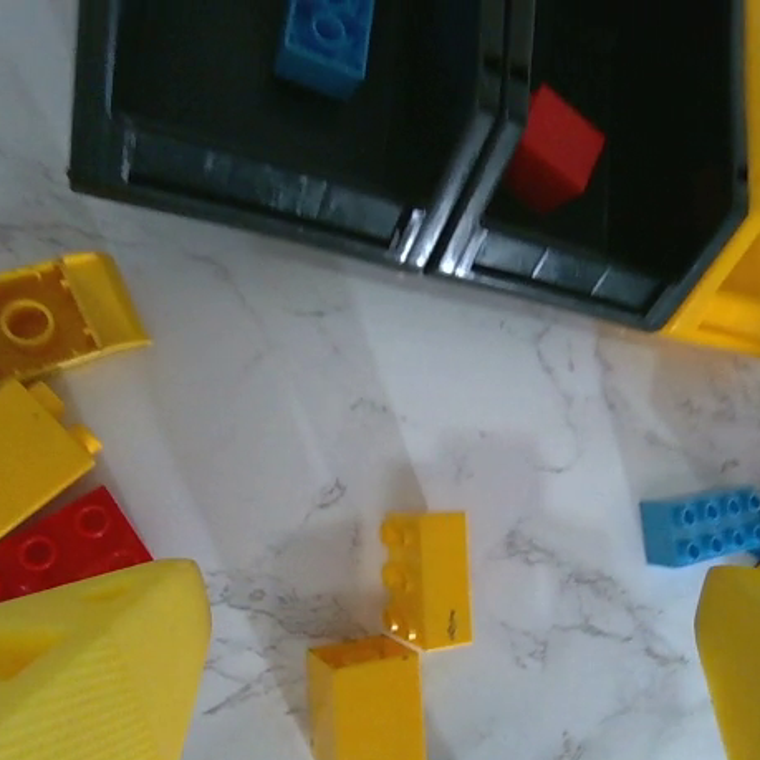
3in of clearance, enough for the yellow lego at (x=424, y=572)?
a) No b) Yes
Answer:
b)
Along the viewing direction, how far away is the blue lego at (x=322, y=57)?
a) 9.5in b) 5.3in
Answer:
a)
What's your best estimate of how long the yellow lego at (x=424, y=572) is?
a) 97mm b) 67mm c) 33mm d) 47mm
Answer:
d)
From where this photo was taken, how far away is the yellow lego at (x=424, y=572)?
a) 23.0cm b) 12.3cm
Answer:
a)
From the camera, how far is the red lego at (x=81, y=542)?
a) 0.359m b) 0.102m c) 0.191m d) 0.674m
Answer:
c)
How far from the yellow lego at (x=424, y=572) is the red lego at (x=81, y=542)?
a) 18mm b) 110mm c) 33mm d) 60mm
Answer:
b)
